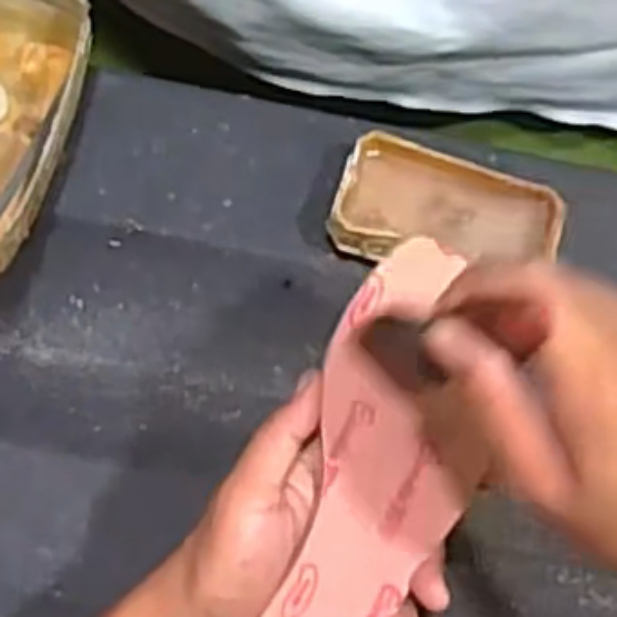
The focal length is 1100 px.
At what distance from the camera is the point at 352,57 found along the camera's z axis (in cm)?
93.2

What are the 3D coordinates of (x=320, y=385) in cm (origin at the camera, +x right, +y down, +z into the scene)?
(0.4, 3.5, 49.6)

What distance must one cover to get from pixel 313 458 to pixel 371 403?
0.036 m

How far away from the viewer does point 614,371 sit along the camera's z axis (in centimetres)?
36.4

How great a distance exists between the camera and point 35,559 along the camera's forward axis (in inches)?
23.02

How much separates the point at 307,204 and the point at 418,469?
223 mm

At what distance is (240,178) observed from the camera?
0.673 meters

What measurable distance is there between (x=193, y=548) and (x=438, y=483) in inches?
4.53

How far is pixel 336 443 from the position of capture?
493mm

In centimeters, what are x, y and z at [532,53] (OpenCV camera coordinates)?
(18.0, -20.8, 91.6)

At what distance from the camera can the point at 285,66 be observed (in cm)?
95.3

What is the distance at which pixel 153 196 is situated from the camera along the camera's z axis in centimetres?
65.6

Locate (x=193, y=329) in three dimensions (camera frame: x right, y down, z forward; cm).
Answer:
(-7.1, 1.3, 66.5)

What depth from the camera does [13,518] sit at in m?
0.590

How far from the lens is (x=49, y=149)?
23.37 inches

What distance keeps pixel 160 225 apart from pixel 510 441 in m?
0.323
